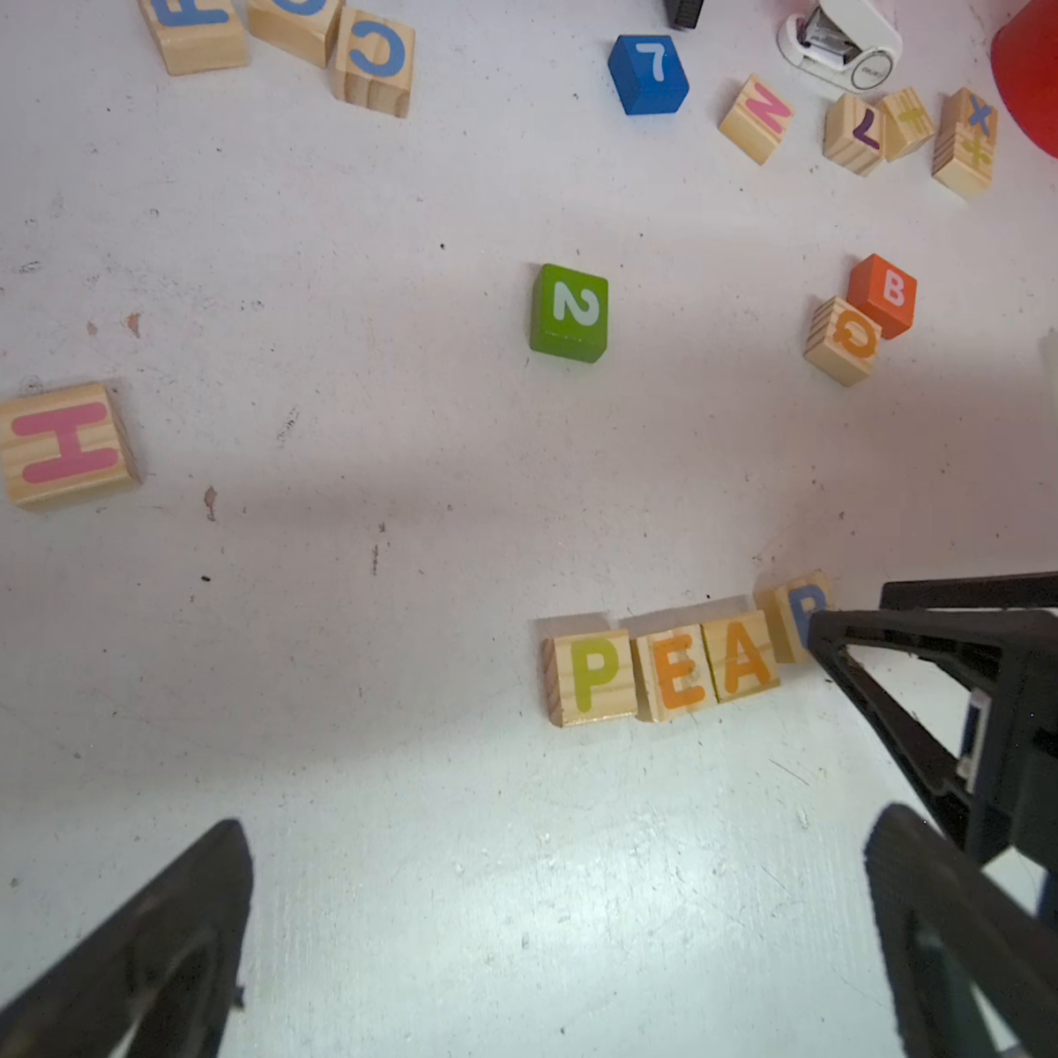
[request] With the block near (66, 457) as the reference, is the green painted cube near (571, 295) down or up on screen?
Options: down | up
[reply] up
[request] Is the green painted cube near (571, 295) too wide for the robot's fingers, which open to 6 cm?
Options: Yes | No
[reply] No
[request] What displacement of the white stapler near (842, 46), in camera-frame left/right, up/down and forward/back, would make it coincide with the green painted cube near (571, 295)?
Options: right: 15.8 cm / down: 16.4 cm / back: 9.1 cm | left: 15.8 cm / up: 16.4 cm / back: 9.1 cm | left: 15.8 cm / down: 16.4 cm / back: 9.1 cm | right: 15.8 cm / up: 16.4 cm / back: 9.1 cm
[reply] left: 15.8 cm / down: 16.4 cm / back: 9.1 cm
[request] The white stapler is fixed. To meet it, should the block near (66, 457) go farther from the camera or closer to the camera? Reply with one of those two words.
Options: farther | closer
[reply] farther
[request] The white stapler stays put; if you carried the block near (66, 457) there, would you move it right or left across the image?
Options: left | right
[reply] right
